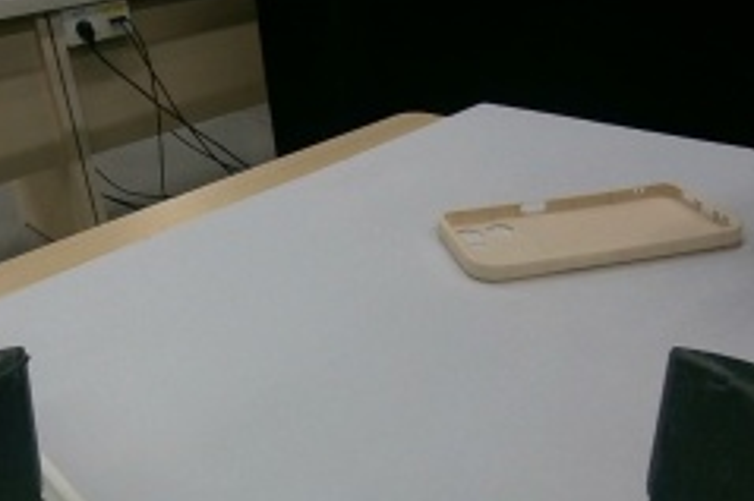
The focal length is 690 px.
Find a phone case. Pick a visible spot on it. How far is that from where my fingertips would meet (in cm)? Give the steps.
Where the fingertips would meet: pixel (347, 374), depth ≈ 11.4 cm
Phone case: pixel (509, 241), depth ≈ 44.1 cm
Ahead = object depth - fingertip depth = 44.1 - 11.4 = 32.7 cm
Right of the fingertips ≈ 13.3 cm
Down from the fingertips ≈ -6.4 cm
Distance = sqrt(ahead^2 + right^2 + down^2) = sqrt(32.7^2 + 13.3^2 + (-6.4)^2) = 35.9 cm
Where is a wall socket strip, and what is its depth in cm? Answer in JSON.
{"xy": [105, 17], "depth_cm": 160.1}
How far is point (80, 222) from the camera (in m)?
1.858
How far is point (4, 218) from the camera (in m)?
2.318
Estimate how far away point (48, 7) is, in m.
1.523
